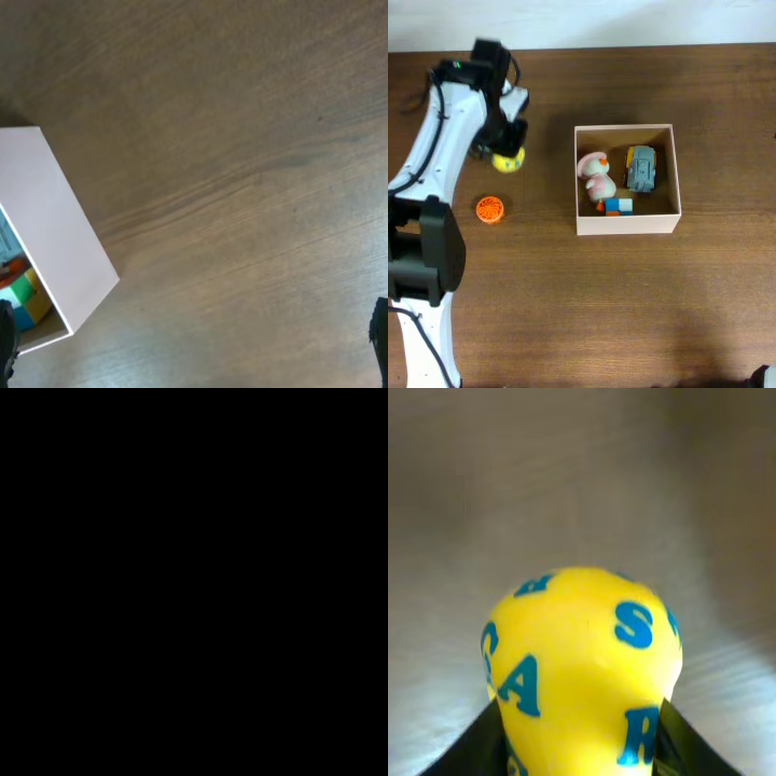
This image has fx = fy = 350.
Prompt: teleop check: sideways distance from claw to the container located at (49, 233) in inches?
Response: My estimate is 4.8 inches left.

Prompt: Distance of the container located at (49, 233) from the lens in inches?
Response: 12.2 inches from the camera.

